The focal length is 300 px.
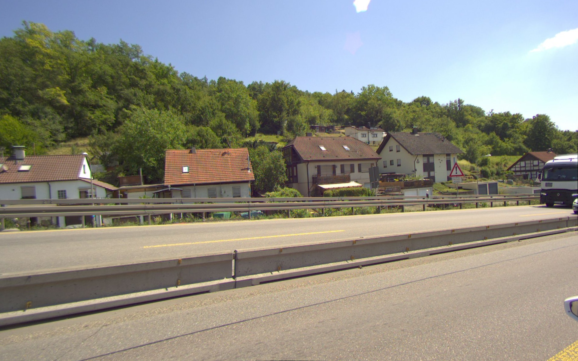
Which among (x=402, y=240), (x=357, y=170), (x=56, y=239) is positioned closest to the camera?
(x=402, y=240)

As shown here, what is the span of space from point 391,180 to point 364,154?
719 centimetres

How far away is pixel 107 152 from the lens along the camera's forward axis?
4442 centimetres

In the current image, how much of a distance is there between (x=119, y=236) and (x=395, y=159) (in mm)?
58656

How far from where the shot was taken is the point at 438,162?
59.5 meters

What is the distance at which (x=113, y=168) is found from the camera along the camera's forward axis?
4326 centimetres

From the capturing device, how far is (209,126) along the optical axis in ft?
193

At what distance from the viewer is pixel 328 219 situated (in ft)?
39.8

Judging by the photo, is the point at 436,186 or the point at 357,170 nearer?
the point at 357,170

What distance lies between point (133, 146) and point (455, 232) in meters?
44.9

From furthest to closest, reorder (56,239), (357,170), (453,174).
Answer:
1. (357,170)
2. (453,174)
3. (56,239)

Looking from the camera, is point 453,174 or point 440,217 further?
point 453,174

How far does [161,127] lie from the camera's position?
149 feet

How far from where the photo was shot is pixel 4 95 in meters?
49.0

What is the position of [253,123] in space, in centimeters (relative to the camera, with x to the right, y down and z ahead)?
(-997, -1516, 7899)

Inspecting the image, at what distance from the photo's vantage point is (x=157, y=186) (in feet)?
125

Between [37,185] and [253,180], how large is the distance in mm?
23265

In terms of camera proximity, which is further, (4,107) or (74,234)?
(4,107)

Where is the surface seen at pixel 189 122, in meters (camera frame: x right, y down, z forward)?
(-21.13, -12.10, 61.74)

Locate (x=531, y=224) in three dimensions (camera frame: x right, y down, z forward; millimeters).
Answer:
(7379, 1234, 9106)

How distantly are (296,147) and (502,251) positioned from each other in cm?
3546

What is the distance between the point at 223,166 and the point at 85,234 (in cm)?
3043

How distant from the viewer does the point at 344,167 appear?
42.6 metres
